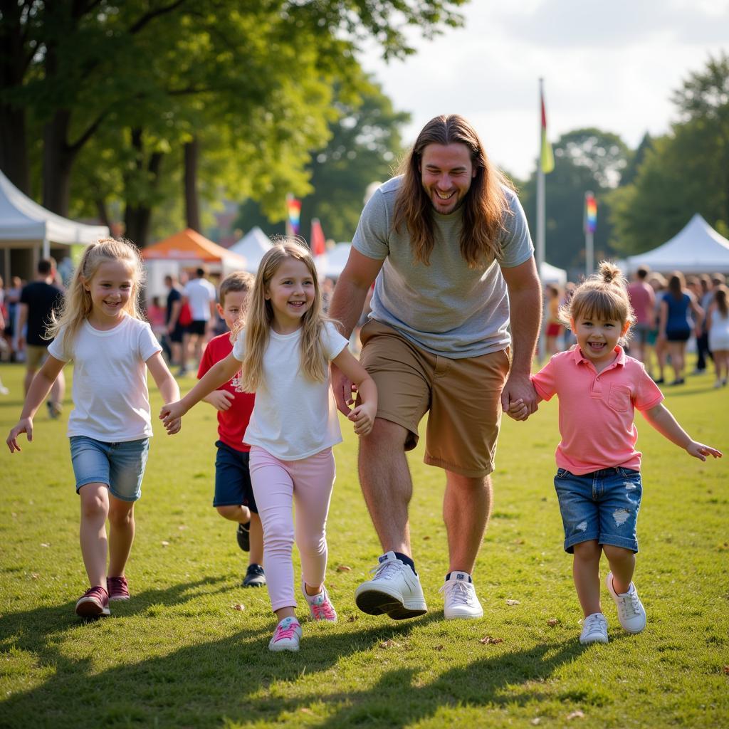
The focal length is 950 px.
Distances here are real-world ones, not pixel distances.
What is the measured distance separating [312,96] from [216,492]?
31632mm

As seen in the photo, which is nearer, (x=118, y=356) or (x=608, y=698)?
(x=608, y=698)

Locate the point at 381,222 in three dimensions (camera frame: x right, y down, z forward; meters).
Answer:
(0.08, -0.68, 4.54)

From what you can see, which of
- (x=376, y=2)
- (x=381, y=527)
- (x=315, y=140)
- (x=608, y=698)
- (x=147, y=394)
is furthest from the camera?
(x=315, y=140)

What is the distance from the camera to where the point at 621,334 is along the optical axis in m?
4.54

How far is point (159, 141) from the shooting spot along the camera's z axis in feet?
88.3

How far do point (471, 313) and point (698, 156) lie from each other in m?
60.4

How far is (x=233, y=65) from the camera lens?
1064 inches

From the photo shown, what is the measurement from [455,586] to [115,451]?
187 cm

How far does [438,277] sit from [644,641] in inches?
75.2

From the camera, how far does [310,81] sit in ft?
101

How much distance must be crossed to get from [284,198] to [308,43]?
9.41 meters

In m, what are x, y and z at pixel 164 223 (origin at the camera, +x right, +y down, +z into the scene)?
(-12.77, -8.96, 60.41)

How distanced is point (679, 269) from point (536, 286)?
31.0 m

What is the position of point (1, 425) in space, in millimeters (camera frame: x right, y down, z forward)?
(-4739, 794, 12359)

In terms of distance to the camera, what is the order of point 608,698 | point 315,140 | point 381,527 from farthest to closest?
point 315,140
point 381,527
point 608,698

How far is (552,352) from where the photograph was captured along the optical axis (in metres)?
24.5

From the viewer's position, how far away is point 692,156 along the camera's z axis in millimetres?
60312

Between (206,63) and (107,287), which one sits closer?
(107,287)

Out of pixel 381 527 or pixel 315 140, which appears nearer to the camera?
pixel 381 527

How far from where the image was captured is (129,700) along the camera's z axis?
356 cm

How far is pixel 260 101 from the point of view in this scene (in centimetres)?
2700

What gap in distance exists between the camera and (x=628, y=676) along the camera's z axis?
3766mm
